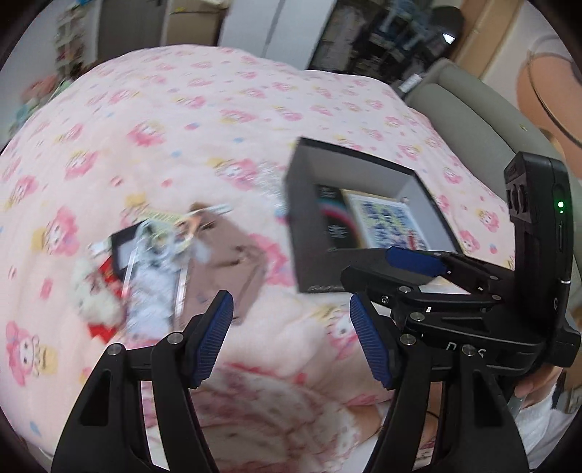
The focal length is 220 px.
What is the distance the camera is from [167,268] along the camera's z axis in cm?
23.3

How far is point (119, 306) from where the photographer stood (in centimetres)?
18.8

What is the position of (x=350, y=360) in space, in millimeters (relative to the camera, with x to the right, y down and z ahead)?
(79, 159, 248)

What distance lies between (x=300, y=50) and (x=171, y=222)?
1873mm

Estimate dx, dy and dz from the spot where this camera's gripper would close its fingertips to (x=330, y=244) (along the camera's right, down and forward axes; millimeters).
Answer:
(44, -26, 104)

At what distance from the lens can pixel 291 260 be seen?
1.086 feet

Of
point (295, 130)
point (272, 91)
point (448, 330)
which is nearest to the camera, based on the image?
point (448, 330)

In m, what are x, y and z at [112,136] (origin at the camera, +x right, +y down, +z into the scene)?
(-0.358, -0.202, 0.312)

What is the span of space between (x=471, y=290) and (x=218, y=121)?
1.819 ft

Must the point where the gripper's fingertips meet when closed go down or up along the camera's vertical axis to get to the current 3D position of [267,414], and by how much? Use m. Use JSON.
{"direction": "down", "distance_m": 0.105}

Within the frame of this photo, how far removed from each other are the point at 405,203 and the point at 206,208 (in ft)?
1.43

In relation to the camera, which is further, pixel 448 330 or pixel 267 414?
pixel 267 414

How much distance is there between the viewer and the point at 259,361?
232 mm

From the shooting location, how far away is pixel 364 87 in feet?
3.10

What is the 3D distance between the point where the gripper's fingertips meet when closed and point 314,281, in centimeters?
16.4

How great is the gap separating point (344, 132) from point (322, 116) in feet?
0.31

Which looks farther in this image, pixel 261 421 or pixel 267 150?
pixel 267 150

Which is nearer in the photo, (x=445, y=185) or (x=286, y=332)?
(x=286, y=332)

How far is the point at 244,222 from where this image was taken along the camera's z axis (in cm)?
34.0

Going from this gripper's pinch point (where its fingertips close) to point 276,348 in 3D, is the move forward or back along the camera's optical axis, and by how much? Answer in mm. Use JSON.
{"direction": "forward", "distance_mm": 115}

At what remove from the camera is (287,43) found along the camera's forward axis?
4.287ft

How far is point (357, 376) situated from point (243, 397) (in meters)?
0.17

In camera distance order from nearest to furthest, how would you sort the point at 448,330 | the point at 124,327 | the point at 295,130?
the point at 448,330, the point at 124,327, the point at 295,130

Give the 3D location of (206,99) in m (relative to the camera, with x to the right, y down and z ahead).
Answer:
(-0.234, -0.385, 0.512)

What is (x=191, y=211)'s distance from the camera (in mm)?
313

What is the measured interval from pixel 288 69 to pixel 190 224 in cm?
98.0

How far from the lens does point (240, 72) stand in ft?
2.25
